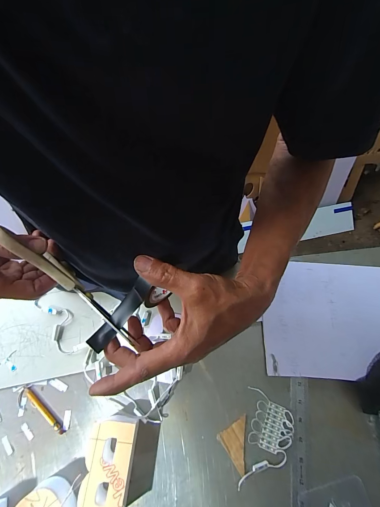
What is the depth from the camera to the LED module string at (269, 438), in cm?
38.7
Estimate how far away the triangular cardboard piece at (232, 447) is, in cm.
38.6
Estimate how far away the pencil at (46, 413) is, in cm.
38.8
